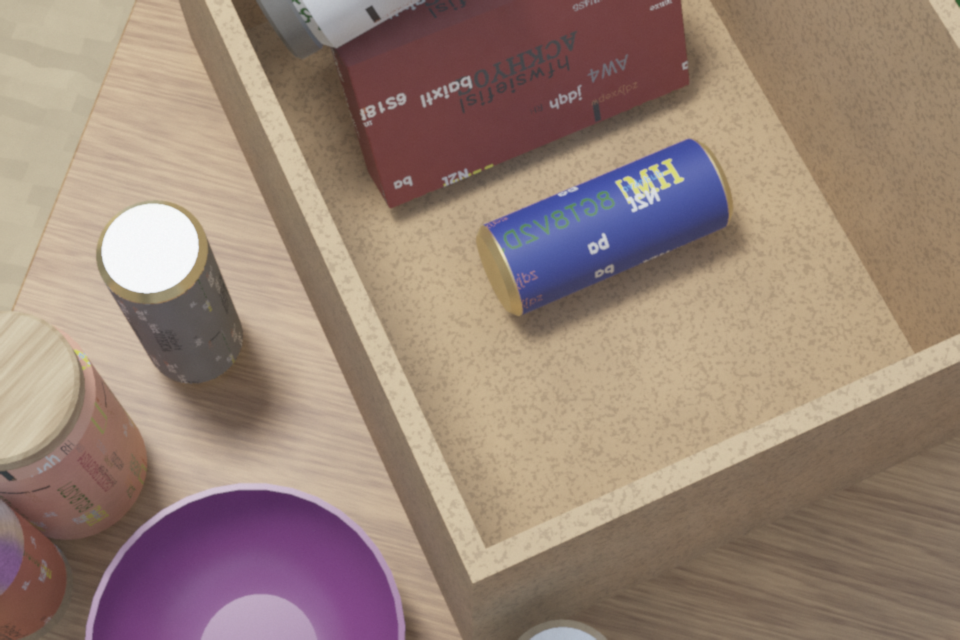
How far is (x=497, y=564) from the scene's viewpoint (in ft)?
2.036

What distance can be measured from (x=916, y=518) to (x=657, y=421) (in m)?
0.146

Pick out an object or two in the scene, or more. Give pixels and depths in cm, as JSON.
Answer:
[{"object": "box", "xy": [499, 81], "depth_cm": 86.3}]

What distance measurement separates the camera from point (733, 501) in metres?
0.723

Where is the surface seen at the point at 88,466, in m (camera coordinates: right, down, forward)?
(-0.185, 0.069, 0.757)

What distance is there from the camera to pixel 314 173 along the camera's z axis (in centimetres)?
91.5

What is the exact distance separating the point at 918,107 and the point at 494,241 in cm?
22.6

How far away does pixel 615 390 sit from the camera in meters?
0.872

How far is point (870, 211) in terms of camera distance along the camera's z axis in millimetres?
858

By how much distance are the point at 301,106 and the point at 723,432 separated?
305 mm

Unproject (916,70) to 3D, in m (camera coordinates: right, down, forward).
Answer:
(0.203, -0.116, 0.744)

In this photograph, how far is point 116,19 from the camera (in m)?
1.779

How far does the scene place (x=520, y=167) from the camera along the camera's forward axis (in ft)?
3.007

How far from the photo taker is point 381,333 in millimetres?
652

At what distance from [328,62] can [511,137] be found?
126 mm

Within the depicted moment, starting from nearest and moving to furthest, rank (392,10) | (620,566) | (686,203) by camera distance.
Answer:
(620,566)
(392,10)
(686,203)

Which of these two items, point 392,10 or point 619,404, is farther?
point 619,404

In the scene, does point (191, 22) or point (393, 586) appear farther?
point (191, 22)
